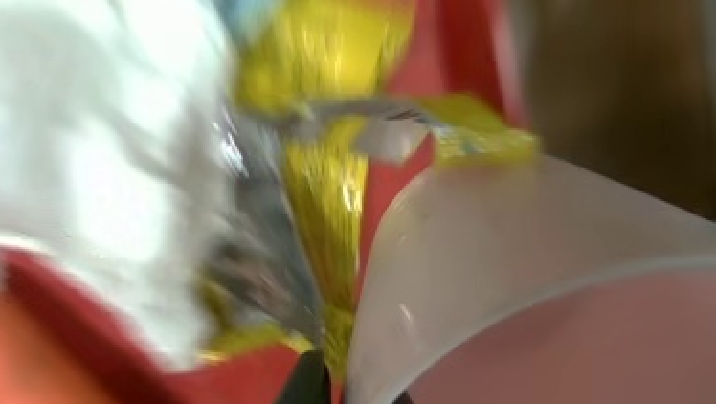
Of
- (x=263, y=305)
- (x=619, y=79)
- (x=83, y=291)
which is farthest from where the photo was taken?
(x=619, y=79)

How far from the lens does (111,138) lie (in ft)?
0.408

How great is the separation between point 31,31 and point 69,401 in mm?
90

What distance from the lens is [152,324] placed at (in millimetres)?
129

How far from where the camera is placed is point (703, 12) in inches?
9.50

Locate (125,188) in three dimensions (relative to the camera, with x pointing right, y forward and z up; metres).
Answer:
(-0.047, 0.125, 0.003)

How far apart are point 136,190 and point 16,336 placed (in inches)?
2.25

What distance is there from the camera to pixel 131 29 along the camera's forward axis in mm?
129

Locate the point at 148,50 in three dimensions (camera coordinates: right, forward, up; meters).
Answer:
(-0.045, 0.131, 0.033)

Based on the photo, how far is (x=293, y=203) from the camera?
16.5cm

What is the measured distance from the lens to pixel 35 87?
114mm

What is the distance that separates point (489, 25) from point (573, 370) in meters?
0.109

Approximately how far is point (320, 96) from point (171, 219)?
59mm

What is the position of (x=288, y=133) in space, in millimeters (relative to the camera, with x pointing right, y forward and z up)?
(-18, 162, 18)

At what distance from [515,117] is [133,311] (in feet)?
0.416

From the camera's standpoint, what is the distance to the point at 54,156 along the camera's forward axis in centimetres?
11.9

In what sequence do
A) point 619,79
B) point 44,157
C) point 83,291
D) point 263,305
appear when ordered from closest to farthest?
point 44,157 < point 263,305 < point 83,291 < point 619,79

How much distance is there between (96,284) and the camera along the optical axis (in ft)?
0.421

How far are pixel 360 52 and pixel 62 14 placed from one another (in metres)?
0.081

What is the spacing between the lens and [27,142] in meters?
0.116

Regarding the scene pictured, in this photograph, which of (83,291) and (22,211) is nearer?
(22,211)

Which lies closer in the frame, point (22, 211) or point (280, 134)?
point (22, 211)
